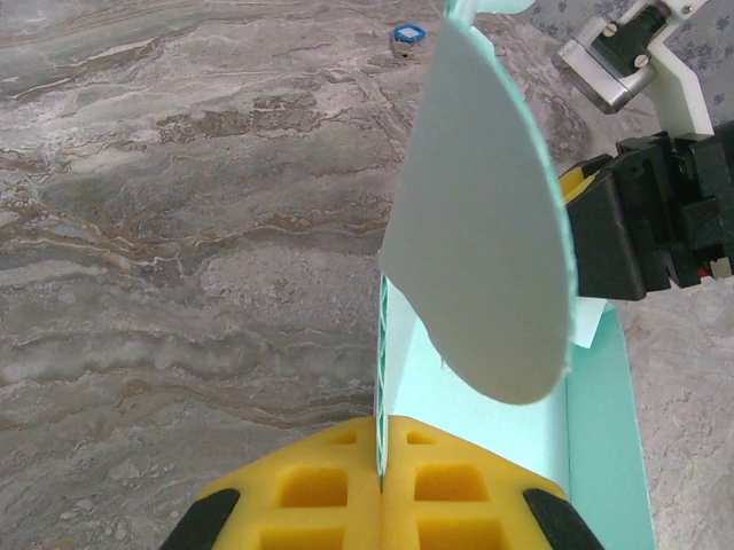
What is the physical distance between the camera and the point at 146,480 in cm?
17.6

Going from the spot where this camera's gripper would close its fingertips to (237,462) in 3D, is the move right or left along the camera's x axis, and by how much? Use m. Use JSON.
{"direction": "left", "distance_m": 0.058}

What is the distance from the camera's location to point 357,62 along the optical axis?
0.396 metres

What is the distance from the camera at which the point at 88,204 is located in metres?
0.240

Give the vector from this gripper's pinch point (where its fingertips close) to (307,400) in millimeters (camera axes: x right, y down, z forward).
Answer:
(-32, 24, 120)

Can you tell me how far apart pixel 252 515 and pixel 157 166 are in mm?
257

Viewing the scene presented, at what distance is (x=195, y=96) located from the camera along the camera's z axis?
12.31 inches

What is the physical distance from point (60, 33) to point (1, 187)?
149mm

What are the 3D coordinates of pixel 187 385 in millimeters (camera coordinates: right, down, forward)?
(-83, 49, 201)

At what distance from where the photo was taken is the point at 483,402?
0.224m

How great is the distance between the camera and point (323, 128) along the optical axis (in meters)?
0.331

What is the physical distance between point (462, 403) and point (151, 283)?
6.52 inches

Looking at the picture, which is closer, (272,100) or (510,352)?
(510,352)

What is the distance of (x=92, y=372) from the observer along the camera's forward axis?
0.633 feet

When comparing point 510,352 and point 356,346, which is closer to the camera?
point 510,352

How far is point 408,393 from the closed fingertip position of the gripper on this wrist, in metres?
0.125

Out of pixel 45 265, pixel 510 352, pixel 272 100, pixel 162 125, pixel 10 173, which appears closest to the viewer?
pixel 510 352

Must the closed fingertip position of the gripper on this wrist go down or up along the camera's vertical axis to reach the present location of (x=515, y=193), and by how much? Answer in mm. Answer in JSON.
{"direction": "up", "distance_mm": 45}

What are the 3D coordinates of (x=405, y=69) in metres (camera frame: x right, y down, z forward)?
(0.030, -0.190, 0.413)

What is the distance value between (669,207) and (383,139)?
20.6 centimetres

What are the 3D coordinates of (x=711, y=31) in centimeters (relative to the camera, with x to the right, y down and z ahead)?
(38.6, -27.8, 50.8)

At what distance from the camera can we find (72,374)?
190 mm

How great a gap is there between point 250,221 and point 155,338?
8.7 cm

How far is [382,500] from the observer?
0.061 meters

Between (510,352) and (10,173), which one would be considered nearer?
(510,352)

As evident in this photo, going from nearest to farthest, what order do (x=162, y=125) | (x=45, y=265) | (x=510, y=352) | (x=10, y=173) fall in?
(x=510, y=352) → (x=45, y=265) → (x=10, y=173) → (x=162, y=125)

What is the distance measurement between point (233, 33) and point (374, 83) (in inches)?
4.84
